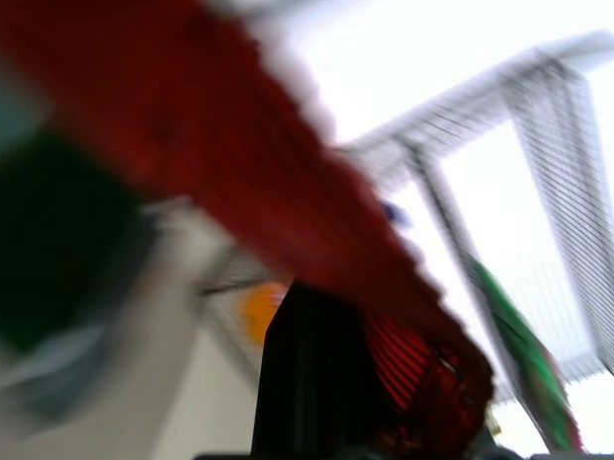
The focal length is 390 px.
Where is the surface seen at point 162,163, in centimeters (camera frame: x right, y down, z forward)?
(-3.0, -1.4, 8.1)

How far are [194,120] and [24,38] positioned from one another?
3.4 centimetres

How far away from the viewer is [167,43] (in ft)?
0.23

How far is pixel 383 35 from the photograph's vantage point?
462 millimetres

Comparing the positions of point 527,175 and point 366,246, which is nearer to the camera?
point 366,246

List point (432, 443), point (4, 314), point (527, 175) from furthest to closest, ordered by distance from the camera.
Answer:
1. point (527, 175)
2. point (4, 314)
3. point (432, 443)

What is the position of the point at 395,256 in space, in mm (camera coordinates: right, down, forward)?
(18, 5, 77)

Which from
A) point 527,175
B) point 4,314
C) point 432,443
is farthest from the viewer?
point 527,175

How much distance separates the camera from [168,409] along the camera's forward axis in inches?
9.52

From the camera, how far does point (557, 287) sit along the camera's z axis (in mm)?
597

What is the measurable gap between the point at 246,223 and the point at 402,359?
0.04m

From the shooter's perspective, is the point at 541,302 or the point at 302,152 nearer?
the point at 302,152

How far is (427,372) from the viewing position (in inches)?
3.12

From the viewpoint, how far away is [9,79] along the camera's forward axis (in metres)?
0.13

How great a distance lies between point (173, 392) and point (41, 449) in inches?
3.53

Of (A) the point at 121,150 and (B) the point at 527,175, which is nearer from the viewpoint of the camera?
(A) the point at 121,150

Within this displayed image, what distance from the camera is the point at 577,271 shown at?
57.9 cm

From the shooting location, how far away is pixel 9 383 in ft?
0.52

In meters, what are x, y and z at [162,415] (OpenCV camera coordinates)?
(-0.088, 0.114, 0.236)

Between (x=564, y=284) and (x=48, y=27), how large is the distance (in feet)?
2.29

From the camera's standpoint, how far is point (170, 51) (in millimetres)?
70

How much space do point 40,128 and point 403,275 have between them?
152mm

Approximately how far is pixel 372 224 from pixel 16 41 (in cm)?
7.6
